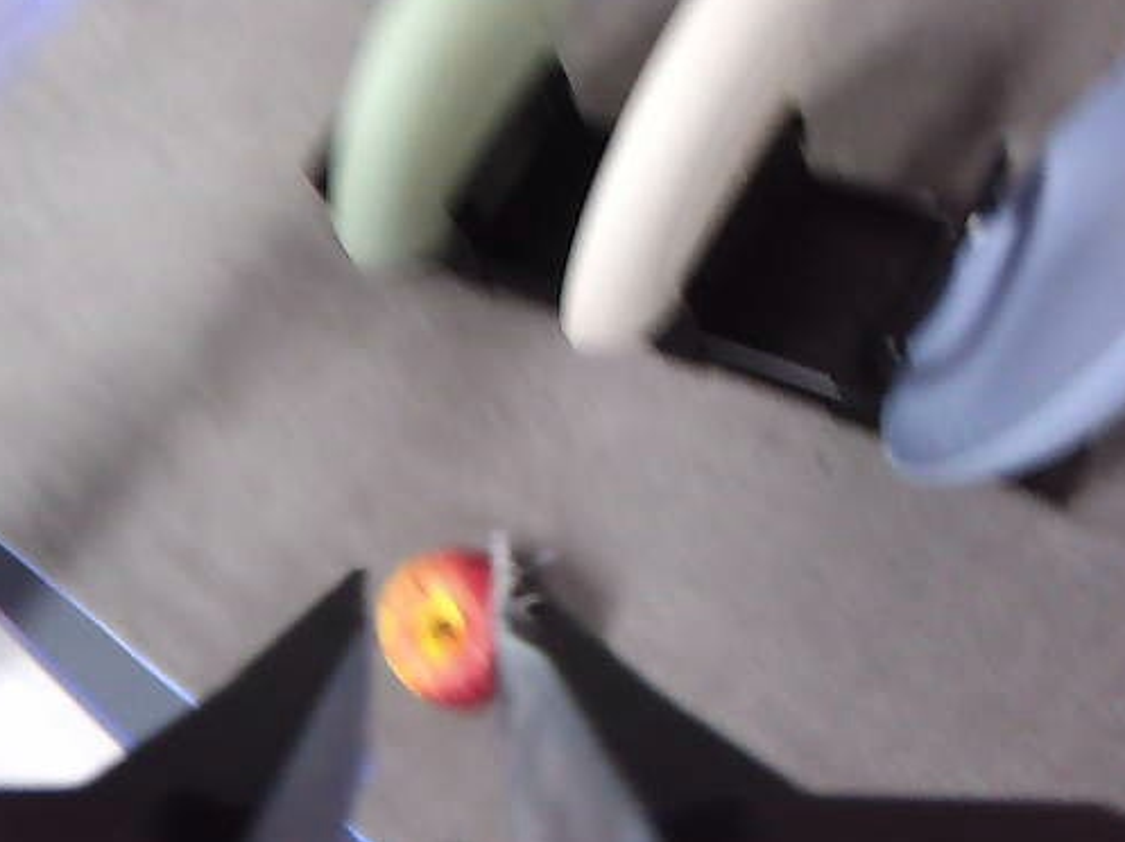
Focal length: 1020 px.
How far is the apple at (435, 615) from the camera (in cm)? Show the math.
True size: about 6.4 cm
Opposite edges: (432, 554), (440, 705)
Size in the image = sqrt((440 - 432)^2 + (705 - 554)^2) = 151 px
Distance from the camera = focal length * true size / size in the image = 1020 * 6.4 / 151 = 43.2 cm
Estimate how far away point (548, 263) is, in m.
0.57
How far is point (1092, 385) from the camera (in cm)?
31.4
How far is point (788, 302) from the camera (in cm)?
49.5
